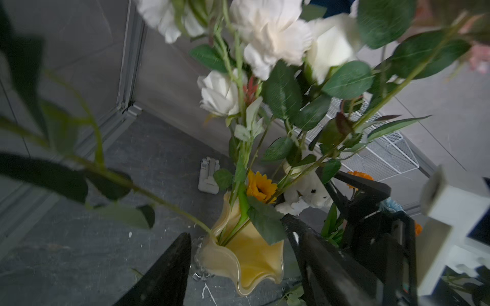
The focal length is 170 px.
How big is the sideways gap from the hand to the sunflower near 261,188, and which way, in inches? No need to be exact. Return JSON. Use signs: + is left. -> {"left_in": -1}
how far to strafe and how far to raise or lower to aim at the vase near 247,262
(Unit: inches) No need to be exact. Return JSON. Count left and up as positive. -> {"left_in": 0, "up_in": -9}
